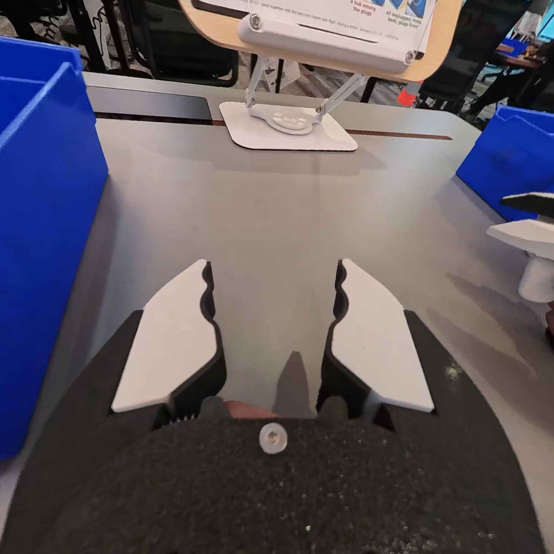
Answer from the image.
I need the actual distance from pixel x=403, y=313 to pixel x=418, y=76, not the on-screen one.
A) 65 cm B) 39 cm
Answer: B) 39 cm
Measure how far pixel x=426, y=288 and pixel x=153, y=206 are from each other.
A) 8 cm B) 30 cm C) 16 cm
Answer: B) 30 cm
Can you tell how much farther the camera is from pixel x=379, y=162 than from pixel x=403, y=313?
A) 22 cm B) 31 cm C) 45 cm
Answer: B) 31 cm
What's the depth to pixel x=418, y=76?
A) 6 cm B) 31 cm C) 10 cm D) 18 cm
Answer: B) 31 cm
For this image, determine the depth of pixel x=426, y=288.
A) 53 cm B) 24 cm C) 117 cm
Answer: B) 24 cm
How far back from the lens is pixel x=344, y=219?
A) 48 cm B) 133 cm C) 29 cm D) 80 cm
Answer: C) 29 cm
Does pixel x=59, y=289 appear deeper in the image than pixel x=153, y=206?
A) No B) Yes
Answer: A) No
